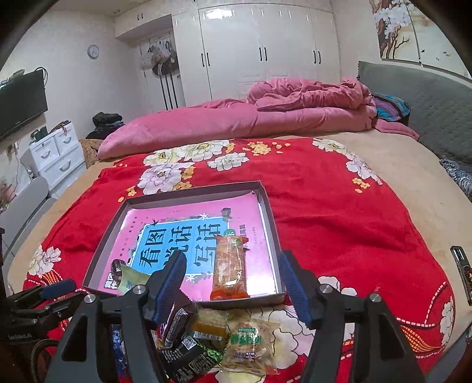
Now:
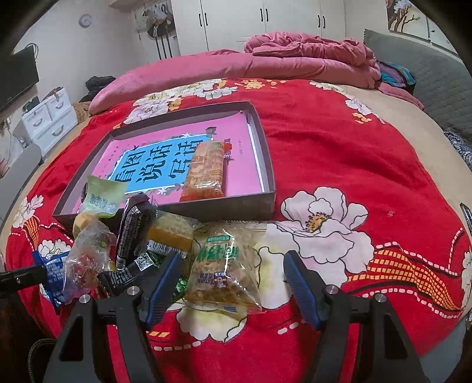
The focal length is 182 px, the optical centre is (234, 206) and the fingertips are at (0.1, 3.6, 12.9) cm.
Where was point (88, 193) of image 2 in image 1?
[123, 278]
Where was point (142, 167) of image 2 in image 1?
[166, 249]
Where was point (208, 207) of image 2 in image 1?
[235, 303]
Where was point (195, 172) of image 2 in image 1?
[221, 270]
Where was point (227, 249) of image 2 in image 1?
[253, 337]
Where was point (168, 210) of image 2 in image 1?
[203, 305]
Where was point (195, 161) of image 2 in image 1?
[219, 258]
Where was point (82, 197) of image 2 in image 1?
[113, 276]
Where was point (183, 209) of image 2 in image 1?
[215, 304]
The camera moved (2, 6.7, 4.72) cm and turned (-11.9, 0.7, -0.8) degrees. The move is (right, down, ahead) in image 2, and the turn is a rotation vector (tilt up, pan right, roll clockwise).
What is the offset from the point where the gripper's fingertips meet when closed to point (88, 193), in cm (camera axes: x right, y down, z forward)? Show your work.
In image 1: (123, 278)
Lens distortion: too large to triangulate
Estimated depth ≈ 15.9 cm
Right of the camera ≈ -16.8 cm
Down from the camera ≈ -1.5 cm
Offset = (right, down, depth) − fingertips = (-16.8, -1.5, 15.9) − (0.1, 3.6, 12.9) = (-16.9, -5.1, 3.0) cm
Would closing now pinch that exact spot? no
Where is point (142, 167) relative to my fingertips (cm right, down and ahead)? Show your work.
In image 1: (166, 249)
Lens distortion: too large to triangulate
Estimated depth ≈ 23.7 cm
Right of the camera ≈ -13.3 cm
Down from the camera ≈ -5.7 cm
Offset = (right, down, depth) − fingertips = (-13.3, -5.7, 23.7) − (0.1, 3.6, 12.9) = (-13.4, -9.3, 10.8) cm
Would closing now pinch that exact spot? no
